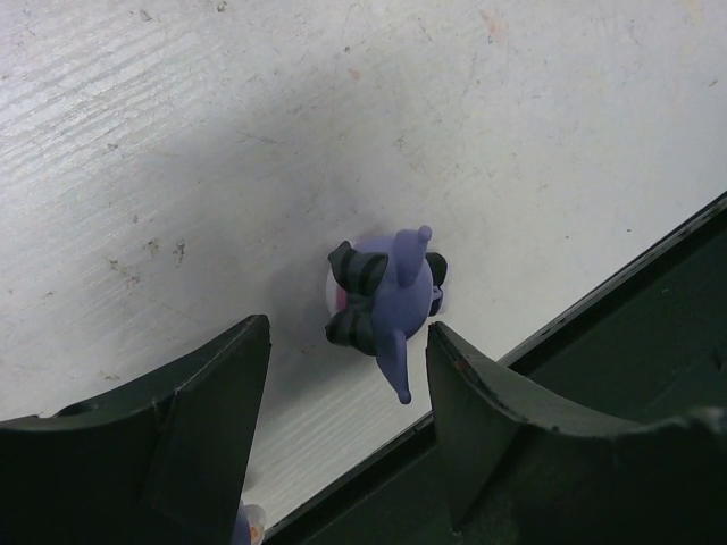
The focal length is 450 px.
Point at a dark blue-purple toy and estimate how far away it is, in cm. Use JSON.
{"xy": [386, 298], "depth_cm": 12.9}
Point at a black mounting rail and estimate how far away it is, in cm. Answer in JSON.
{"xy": [636, 341], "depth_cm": 22.8}
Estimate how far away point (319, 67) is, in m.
0.139
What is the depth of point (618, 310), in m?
0.219
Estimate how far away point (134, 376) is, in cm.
14.5
